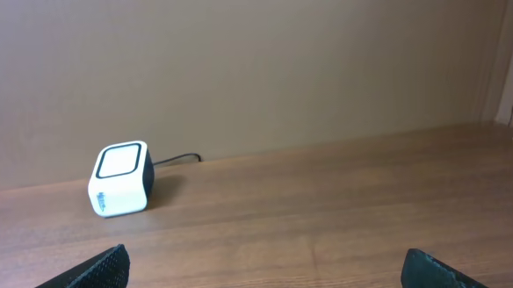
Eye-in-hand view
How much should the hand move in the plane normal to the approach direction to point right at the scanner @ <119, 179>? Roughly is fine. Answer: It's 0.24 m to the left and 0.15 m down in the gripper's frame.
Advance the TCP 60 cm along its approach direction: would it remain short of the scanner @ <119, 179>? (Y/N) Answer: N
